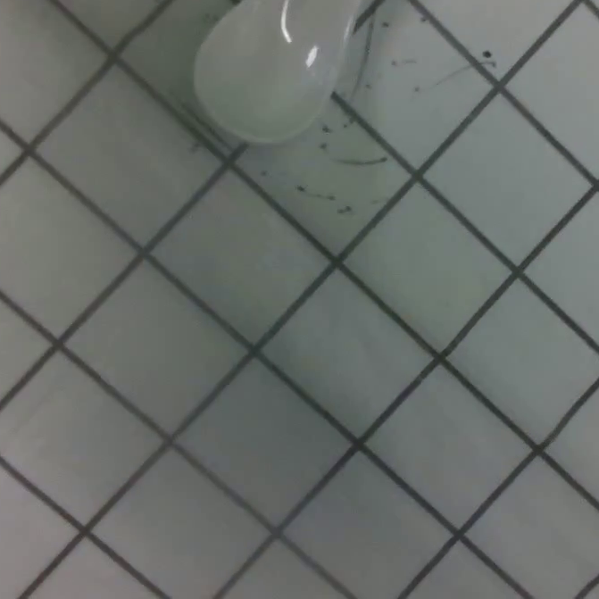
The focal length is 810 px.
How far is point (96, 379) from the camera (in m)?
0.262
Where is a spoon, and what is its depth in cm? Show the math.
Location: (271, 51)
Edges: (222, 19), (343, 59)
Apparent size = sqrt((343 - 222)**2 + (59 - 19)**2) = 127 px
Physical size ~ 3.8 cm
Distance from the camera = focal length * physical size / apparent size = 810 * 3.8 / 127 = 24.2 cm
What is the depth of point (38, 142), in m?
0.256
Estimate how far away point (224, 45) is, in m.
0.243
